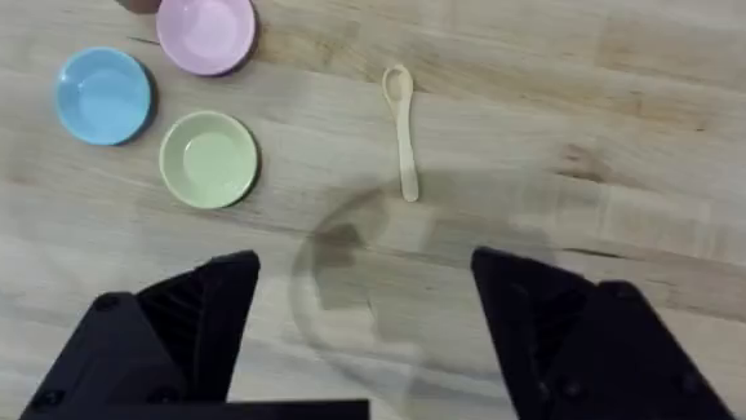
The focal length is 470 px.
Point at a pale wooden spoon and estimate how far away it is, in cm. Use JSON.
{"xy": [403, 129], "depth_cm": 38.3}
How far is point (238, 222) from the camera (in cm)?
39.5
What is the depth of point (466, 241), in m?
0.391
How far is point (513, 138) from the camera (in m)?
0.386
